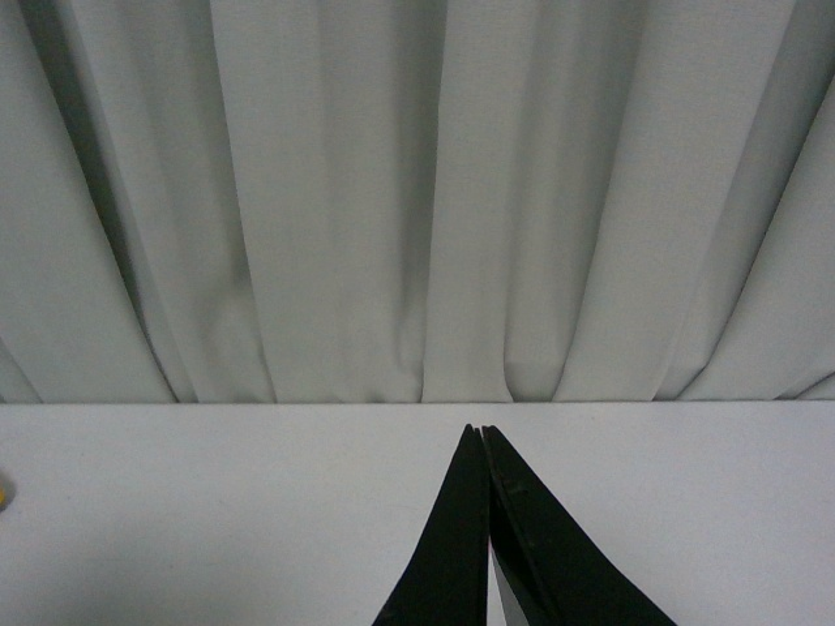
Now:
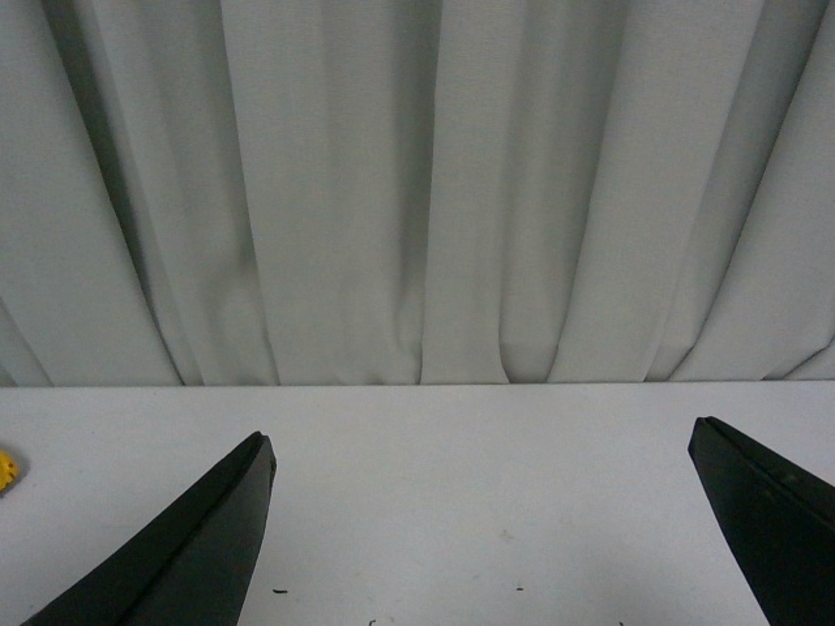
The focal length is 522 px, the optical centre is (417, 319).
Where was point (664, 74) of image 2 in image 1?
[682, 86]
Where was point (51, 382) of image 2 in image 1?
[40, 400]
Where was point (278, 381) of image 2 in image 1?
[275, 399]
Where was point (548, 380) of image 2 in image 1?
[554, 398]
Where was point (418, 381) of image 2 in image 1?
[419, 399]
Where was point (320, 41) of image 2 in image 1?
[315, 50]
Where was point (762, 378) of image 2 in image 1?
[775, 398]
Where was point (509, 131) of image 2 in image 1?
[516, 145]
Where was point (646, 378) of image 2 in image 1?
[655, 398]
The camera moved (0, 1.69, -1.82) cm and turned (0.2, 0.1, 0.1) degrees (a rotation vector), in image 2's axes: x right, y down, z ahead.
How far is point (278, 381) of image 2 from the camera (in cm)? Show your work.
In image 1: (275, 399)
Lens distortion: small
Corrected for the turn = (275, 399) rotated by (-0.2, -0.1, -0.1) degrees = (274, 401)
Parallax in y = 401 − 381 = 20 px
Pixels from centre = 401 − 319 = 82 px
Depth = (focal length × move down − pixels from centre × move ahead) ÷ parallax = (522 × 1.69 − 82 × (-1.82)) ÷ 20 = (882.18 − (-149.24)) ÷ 20 = 1031.42 ÷ 20 = 51.6 cm
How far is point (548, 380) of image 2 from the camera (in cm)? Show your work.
In image 1: (554, 398)
Lens distortion: small
Corrected for the turn = (554, 398) rotated by (-0.2, -0.1, -0.1) degrees = (553, 400)
Parallax in y = 400 − 380 = 20 px
Pixels from centre = 400 − 319 = 81 px
Depth = (focal length × move down − pixels from centre × move ahead) ÷ parallax = (522 × 1.69 − 81 × (-1.82)) ÷ 20 = (882.18 − (-147.42)) ÷ 20 = 1029.6 ÷ 20 = 51.5 cm
